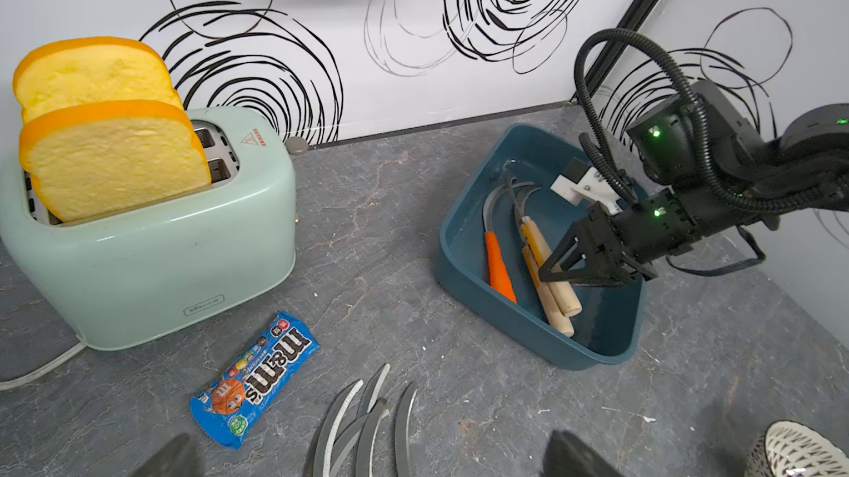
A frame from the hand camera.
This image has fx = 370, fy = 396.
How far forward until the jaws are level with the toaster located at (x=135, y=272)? 19.1 centimeters
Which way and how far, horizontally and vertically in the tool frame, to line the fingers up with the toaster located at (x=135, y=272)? left 18.7 centimeters, then down 7.1 centimeters
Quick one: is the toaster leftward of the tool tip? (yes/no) yes
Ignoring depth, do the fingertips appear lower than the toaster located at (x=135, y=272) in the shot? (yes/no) yes
